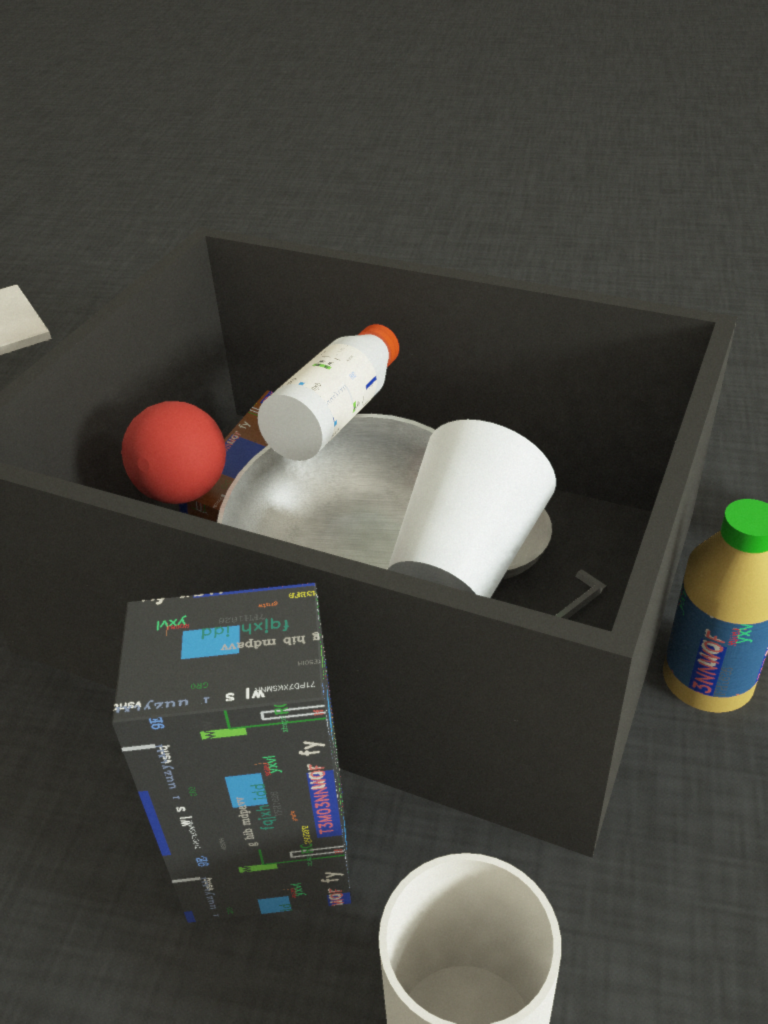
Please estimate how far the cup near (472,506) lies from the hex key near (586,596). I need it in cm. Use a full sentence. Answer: The cup near (472,506) and the hex key near (586,596) sit about 19.4 cm from each other.
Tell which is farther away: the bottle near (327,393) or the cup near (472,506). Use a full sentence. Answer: Checking the bottle near (327,393) against the cup near (472,506), the farther from the camera turns out to be the bottle.
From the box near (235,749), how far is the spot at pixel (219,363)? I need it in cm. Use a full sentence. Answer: Between the box near (235,749) and the spot at pixel (219,363), the distance is 45.1 cm.
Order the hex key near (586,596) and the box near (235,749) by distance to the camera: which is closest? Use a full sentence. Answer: From the camera's viewpoint, the closer of the hex key near (586,596) and the box near (235,749) is the box.
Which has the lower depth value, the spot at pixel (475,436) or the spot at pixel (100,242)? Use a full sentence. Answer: Weighing the spot at pixel (475,436) against the spot at pixel (100,242) for camera distance, the nearer is the spot at pixel (475,436).
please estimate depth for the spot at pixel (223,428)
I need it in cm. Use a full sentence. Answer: The camera is separated from the spot at pixel (223,428) by 83.6 cm.
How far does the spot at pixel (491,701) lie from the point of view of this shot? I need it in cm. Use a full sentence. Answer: Seen from the camera, the spot at pixel (491,701) lies at a depth of 48.2 cm.
